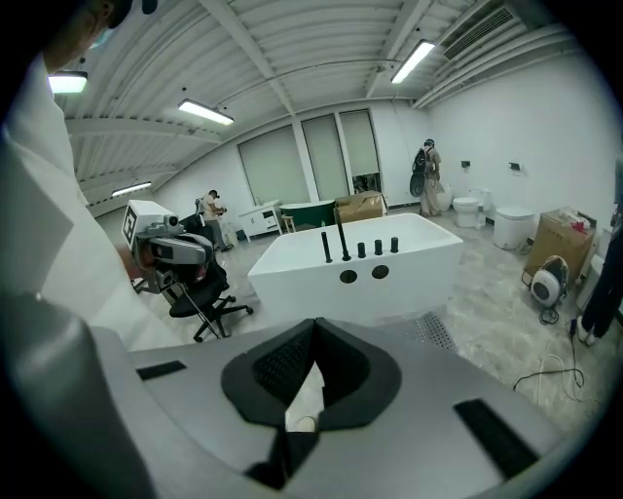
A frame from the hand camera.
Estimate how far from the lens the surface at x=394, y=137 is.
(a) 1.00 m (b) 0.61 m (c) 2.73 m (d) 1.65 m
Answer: (c) 2.73 m
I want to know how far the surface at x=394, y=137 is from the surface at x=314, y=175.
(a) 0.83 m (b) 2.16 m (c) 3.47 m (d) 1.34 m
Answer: (b) 2.16 m
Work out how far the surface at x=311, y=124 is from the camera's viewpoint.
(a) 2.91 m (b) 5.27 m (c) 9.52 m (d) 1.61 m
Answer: (a) 2.91 m
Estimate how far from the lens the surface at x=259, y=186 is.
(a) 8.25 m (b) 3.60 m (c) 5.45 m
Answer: (b) 3.60 m
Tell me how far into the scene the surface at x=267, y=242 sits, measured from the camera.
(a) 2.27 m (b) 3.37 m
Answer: (b) 3.37 m
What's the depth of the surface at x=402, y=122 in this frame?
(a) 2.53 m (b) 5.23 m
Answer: (a) 2.53 m
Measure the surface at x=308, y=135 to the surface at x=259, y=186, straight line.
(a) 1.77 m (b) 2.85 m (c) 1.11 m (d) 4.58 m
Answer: (a) 1.77 m
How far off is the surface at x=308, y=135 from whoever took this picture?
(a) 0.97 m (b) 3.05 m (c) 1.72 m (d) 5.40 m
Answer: (b) 3.05 m
